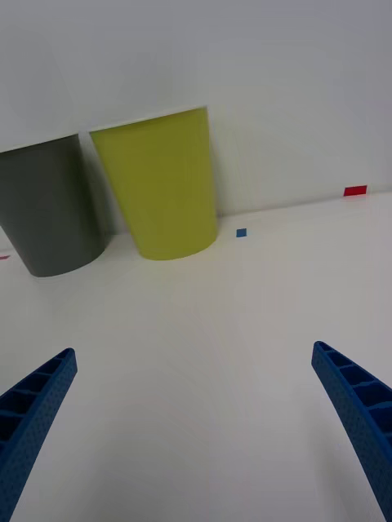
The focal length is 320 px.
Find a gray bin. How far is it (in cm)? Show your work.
Location: (49, 213)
Opposite edges: (26, 147), (72, 270)
Span in the image = √((72 - 26)² + (270 - 147)²) = 131 px
Actual span ≈ 22.4 cm
Distance = focal length · actual span / span in the image = 320 · 22.4 / 131 = 54.7 cm
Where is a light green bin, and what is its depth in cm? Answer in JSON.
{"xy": [163, 188], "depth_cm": 49.0}
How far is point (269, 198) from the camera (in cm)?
67.3
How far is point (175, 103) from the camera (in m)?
0.589
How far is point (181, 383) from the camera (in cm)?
31.1
